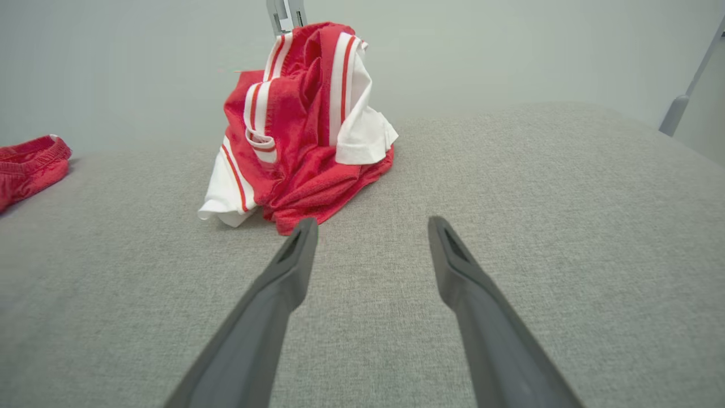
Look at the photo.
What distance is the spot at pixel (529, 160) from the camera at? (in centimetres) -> 28.3 cm
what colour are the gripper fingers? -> dark grey
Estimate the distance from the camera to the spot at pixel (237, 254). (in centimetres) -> 22.1 cm
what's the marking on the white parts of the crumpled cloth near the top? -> red stripes
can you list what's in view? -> Two gripper fingers, a crumpled red and white cloth, another red cloth at the left edge, a grey fabric-like surface, a pale wall, and bits of grey hardware at the top and right edges.
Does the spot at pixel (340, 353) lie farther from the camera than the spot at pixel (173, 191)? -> no
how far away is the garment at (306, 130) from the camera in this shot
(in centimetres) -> 24.2 cm
